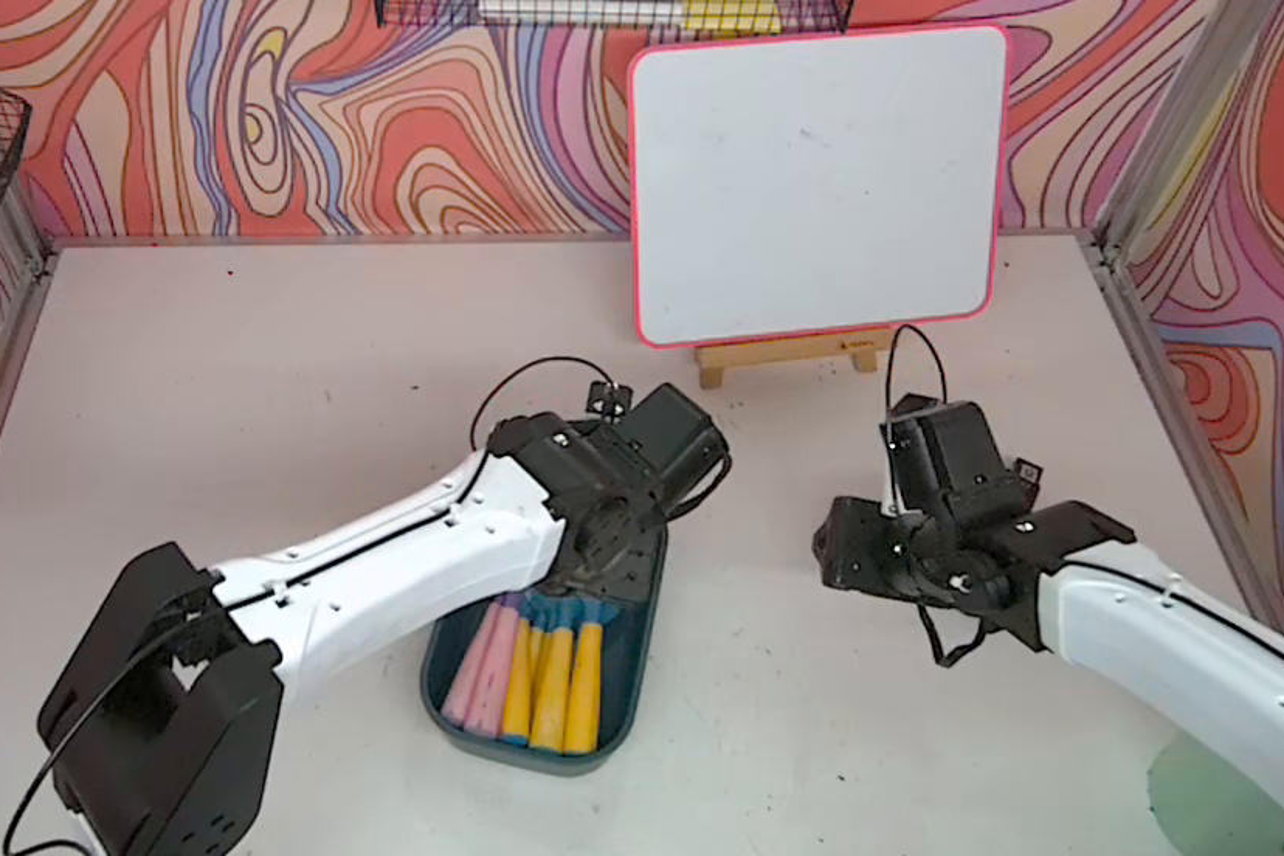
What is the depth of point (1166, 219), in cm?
119.6
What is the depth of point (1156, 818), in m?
0.85
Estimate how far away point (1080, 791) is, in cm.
85.9
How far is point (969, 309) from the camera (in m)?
1.10
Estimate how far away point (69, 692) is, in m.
0.50
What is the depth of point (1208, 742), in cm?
53.0
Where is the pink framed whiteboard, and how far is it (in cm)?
(818, 180), 102.6 cm
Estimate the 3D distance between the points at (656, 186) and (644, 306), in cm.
11.3
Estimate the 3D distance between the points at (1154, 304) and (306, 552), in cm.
105.8
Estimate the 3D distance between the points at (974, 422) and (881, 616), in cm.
30.8
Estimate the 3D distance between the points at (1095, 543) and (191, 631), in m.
0.47
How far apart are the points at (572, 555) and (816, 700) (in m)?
0.41
